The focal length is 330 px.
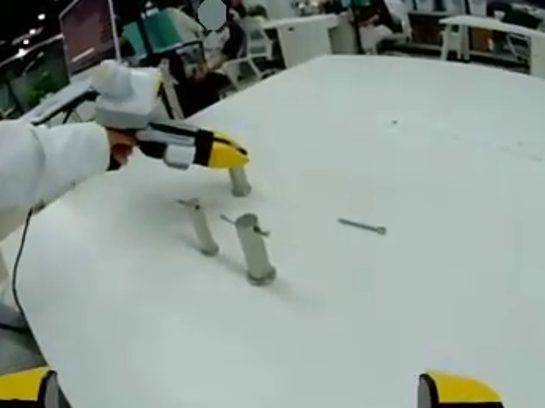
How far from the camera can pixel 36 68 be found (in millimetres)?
3826

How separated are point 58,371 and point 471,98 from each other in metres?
0.821

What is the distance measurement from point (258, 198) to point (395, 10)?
15.819ft

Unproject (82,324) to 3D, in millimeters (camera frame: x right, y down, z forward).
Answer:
(-187, 119, 278)

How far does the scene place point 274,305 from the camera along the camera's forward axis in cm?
26.8

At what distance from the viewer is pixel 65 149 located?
306 millimetres

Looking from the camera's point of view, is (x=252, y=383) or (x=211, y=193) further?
(x=211, y=193)

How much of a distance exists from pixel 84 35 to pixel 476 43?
493.5 cm

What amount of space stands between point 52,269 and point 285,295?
313 millimetres

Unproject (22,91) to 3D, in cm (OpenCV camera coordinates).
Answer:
(-367.3, -183.0, 382.3)

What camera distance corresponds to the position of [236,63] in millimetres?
2442

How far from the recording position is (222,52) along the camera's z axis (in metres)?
2.354

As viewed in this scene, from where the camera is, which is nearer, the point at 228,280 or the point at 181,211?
the point at 228,280

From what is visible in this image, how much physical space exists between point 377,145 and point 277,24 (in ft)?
10.839

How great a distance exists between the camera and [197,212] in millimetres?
311

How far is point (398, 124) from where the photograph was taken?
1.726ft

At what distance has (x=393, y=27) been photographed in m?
3.947

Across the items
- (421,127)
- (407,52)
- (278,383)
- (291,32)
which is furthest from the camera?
(407,52)

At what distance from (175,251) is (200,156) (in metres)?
0.111

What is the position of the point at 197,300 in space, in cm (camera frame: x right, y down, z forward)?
(-6.7, 8.7, 28.6)

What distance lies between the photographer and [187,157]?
355mm

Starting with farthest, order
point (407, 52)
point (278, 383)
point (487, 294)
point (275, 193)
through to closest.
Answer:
point (407, 52), point (275, 193), point (487, 294), point (278, 383)

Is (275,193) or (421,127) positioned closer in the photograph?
(275,193)
